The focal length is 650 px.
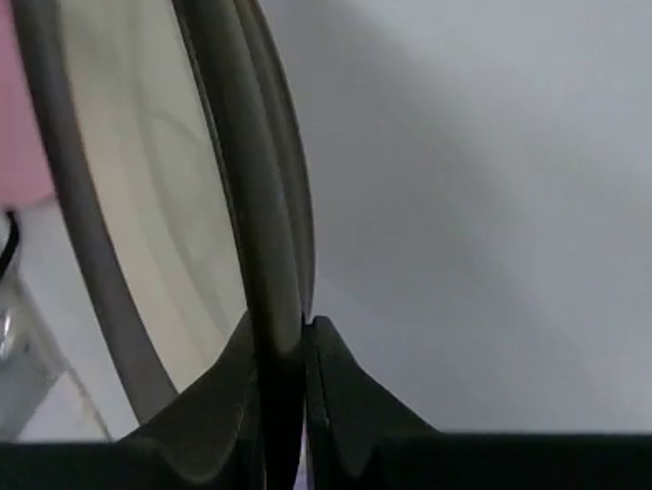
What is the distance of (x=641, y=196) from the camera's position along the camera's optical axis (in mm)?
276

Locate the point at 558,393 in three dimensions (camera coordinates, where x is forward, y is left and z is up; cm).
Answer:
(28.4, -9.9, -6.3)

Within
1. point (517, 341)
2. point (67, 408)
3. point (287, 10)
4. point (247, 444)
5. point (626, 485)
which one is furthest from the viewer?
point (67, 408)

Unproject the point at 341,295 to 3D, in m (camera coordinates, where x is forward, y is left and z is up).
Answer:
(0.343, -0.008, -0.026)

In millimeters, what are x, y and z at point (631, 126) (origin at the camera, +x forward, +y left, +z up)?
(281, -130, 51)

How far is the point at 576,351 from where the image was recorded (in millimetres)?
282

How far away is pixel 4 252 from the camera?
1.572 ft

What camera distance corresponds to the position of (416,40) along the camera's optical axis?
0.34m

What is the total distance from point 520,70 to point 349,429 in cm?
26.5

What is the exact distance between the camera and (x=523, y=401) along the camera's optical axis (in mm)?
291

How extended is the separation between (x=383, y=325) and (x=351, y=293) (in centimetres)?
2.4

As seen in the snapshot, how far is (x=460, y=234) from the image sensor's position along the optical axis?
31.4 centimetres

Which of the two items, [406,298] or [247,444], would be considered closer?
[247,444]

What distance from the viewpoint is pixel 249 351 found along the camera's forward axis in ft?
0.38

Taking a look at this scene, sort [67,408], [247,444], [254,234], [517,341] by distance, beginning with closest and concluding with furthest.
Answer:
[247,444]
[254,234]
[517,341]
[67,408]

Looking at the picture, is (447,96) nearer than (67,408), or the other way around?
(447,96)

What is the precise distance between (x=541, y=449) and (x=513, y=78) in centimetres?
29.9

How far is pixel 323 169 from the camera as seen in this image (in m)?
0.36

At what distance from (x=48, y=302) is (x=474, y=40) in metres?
0.34

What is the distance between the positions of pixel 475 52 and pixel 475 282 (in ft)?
0.37

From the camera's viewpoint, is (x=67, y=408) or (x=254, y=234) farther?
(x=67, y=408)

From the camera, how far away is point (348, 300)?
340mm
